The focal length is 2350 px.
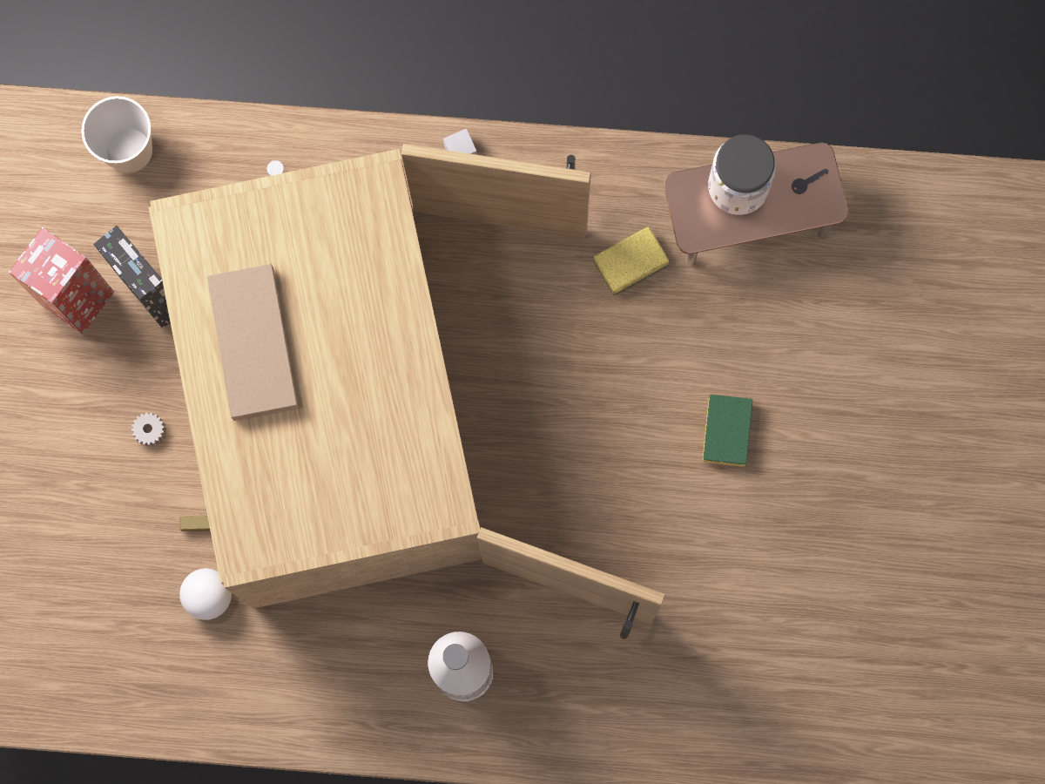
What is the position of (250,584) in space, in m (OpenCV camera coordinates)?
(-0.327, 0.231, 2.825)

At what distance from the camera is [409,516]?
281.9 centimetres

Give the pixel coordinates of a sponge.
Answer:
[727,430]

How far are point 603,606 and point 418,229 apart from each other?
1.862 ft

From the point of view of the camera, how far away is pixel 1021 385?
312.7 centimetres

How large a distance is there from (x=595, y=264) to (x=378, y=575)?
0.52 meters

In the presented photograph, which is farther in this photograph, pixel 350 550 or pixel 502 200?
pixel 502 200

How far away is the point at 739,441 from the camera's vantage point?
121.72 inches

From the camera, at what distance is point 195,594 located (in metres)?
3.02

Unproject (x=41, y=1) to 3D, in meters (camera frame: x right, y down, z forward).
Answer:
(-0.825, -0.670, 4.025)

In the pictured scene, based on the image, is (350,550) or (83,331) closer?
(350,550)

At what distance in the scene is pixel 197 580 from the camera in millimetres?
3029

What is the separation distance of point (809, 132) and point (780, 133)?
4.9 cm

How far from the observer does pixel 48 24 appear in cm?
401.8

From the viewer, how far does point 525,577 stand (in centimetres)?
307.7

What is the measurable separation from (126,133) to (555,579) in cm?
86.0

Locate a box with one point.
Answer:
(252, 342)

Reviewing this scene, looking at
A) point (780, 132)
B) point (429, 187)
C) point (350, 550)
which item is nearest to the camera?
point (350, 550)

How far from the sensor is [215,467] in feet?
9.29
